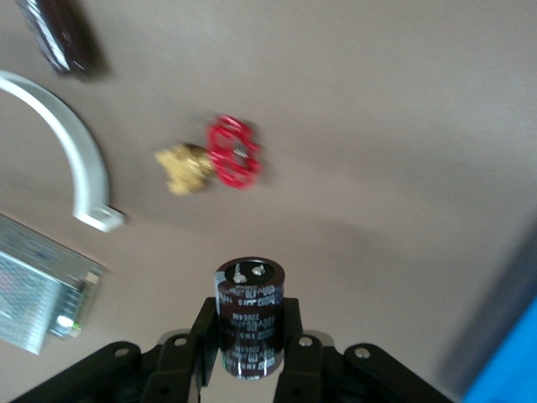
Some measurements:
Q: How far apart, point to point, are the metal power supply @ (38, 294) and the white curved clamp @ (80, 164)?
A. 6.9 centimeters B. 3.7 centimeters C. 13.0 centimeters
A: C. 13.0 centimeters
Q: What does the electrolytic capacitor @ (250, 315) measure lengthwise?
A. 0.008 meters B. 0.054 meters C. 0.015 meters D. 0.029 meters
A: B. 0.054 meters
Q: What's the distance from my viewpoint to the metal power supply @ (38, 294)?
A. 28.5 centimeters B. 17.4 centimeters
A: A. 28.5 centimeters
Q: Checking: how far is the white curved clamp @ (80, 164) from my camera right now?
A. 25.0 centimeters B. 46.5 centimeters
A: A. 25.0 centimeters
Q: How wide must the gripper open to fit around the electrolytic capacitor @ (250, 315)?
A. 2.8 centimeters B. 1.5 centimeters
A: A. 2.8 centimeters
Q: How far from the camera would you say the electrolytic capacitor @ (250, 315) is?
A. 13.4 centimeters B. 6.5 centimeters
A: A. 13.4 centimeters
